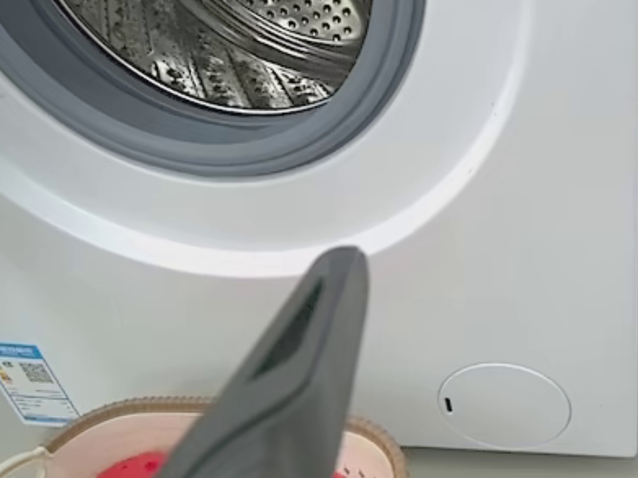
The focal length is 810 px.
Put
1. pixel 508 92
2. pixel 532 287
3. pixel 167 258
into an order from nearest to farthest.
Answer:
1. pixel 508 92
2. pixel 532 287
3. pixel 167 258

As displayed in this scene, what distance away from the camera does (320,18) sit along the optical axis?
923mm

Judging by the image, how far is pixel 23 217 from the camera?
0.695 m

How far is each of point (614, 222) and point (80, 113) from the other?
394 millimetres

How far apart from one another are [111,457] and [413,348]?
25.7cm

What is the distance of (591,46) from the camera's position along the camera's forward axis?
45.3 cm

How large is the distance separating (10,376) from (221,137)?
0.361 m

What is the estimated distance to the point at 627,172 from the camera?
49.7cm

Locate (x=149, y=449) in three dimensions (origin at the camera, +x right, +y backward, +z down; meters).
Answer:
(-0.133, -0.705, 0.170)

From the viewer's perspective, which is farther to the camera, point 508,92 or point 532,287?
point 532,287

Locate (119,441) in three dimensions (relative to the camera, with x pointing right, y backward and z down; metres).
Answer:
(-0.154, -0.698, 0.161)

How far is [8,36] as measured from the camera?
24.33 inches

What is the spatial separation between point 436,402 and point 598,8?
37.4 cm

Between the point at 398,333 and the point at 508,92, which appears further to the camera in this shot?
the point at 398,333

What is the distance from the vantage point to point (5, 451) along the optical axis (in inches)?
35.75

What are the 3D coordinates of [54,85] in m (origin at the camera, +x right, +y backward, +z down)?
(-0.184, -0.631, -0.111)

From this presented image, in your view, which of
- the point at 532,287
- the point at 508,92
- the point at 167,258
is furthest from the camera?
the point at 167,258

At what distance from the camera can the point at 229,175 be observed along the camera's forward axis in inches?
24.77

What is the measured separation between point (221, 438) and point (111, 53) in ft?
2.131

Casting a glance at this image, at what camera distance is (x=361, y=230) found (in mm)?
616

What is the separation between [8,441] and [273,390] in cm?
91.0

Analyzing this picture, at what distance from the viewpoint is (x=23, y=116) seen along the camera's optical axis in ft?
2.148
